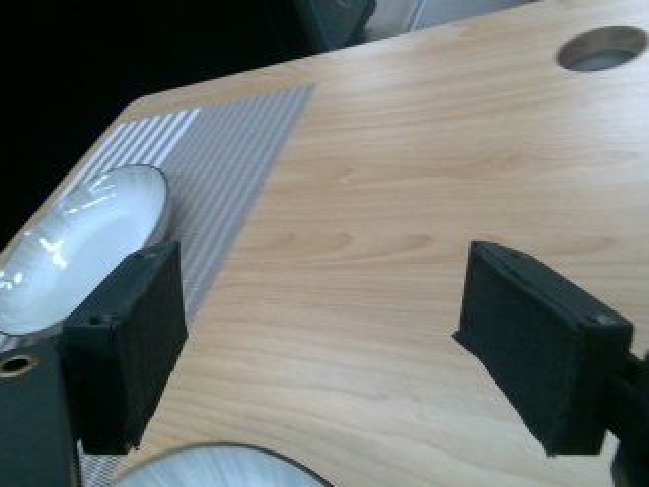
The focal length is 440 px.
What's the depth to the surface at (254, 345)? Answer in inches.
about 10.0 in
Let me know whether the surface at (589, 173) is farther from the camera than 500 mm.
no
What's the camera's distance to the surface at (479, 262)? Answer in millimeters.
about 92 mm
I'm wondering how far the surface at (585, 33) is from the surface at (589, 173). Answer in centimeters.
about 14.0 cm
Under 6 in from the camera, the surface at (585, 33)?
no
